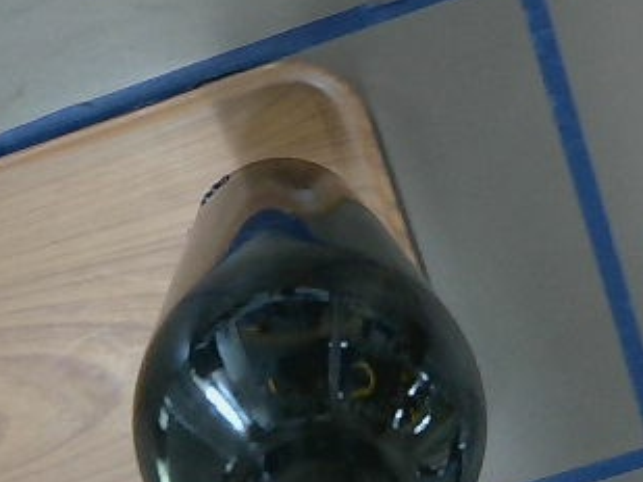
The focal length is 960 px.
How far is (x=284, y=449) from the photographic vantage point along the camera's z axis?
16.5cm

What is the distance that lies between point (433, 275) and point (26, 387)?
195 mm

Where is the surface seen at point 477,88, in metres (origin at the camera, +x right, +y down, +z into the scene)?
(0.066, -0.065, 0.414)

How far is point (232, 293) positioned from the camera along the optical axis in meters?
0.197

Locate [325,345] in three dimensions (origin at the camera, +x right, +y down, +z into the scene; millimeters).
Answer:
(1, 20, 184)

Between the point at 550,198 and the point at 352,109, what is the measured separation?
0.317 ft

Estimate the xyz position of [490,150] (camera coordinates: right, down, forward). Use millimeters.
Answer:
(73, -39, 423)

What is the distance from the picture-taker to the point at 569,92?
16.41 inches

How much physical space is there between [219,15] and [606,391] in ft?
0.811

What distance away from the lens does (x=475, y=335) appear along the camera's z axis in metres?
0.449

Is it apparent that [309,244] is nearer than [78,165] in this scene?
Yes

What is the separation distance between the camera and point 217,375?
18.5 cm

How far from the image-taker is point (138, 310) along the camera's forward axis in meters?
0.435

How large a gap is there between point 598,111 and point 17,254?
261 millimetres

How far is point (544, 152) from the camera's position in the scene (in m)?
0.424

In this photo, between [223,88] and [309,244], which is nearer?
[309,244]

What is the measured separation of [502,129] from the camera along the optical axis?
1.378 ft

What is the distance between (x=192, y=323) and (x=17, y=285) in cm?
25.7

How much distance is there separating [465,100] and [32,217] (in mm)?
195

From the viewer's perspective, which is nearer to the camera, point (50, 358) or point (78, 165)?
point (78, 165)

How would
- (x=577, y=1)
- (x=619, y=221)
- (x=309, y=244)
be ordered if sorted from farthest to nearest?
(x=619, y=221) > (x=577, y=1) > (x=309, y=244)

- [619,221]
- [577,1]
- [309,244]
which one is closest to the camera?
[309,244]

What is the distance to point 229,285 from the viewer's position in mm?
201
